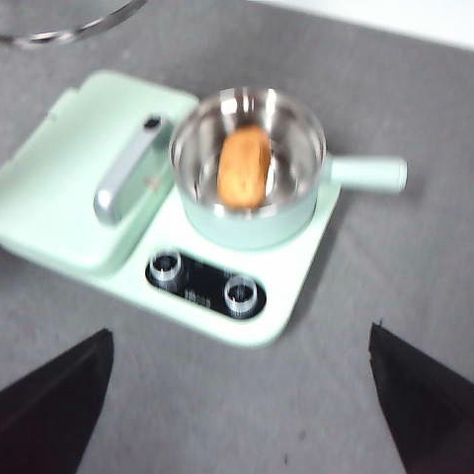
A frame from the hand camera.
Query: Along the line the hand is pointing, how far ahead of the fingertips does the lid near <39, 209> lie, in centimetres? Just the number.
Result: 36
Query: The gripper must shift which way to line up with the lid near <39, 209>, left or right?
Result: left
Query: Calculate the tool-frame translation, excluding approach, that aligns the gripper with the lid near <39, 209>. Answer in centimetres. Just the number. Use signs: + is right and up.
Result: (-22, -8)
